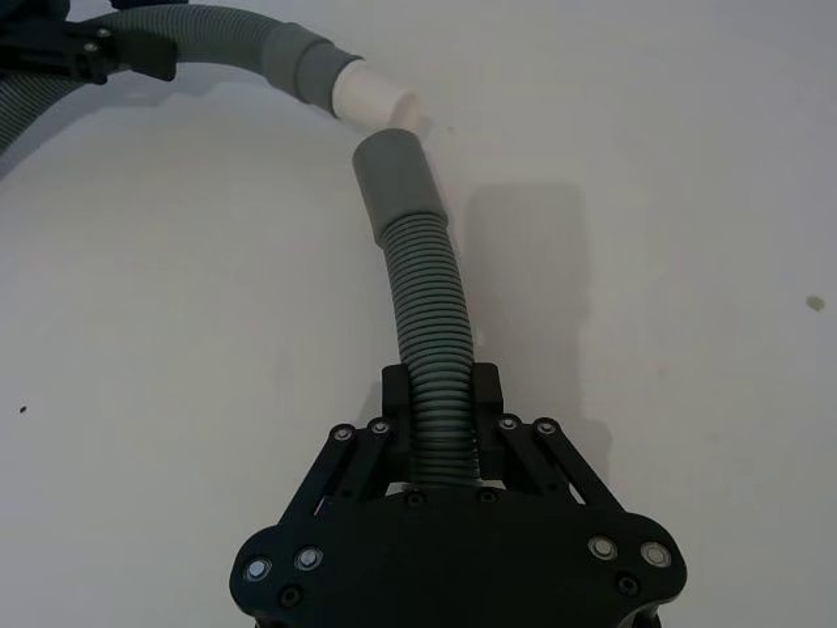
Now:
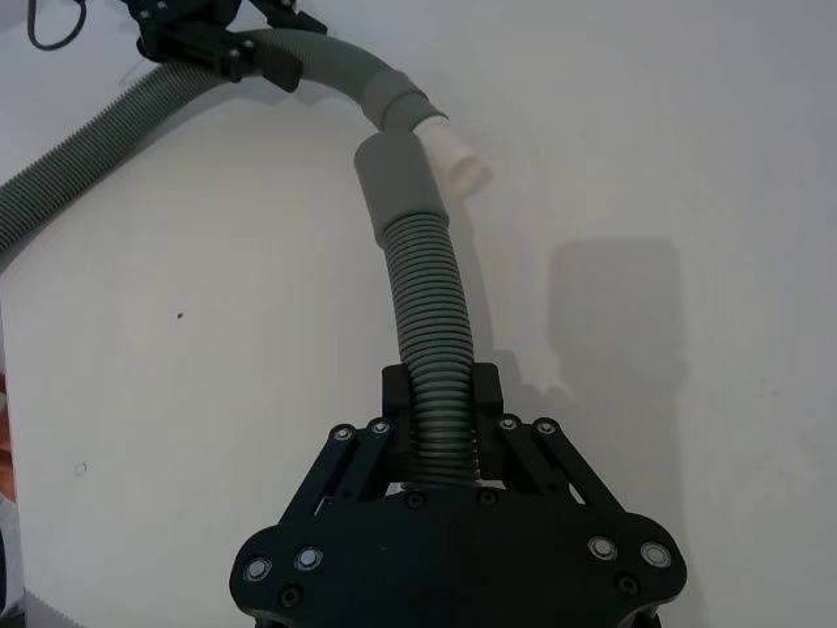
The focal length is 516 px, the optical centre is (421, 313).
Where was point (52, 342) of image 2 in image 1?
out of view
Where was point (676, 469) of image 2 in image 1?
hidden
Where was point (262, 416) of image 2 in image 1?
[125, 518]
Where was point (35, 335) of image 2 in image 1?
out of view
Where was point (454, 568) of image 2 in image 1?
on the gripper
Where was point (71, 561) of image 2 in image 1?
out of view
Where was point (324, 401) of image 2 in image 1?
[197, 486]
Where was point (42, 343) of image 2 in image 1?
out of view
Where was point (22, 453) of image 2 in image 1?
out of view
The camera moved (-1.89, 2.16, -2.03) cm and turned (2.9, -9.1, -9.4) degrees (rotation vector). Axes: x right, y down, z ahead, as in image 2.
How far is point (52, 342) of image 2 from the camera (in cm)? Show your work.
Same point in image 1: out of view, so can't triangulate
Estimated depth ~ 23.4 cm
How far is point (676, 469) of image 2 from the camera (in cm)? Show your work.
Same point in image 1: hidden, so can't triangulate
Estimated depth ~ 17.1 cm
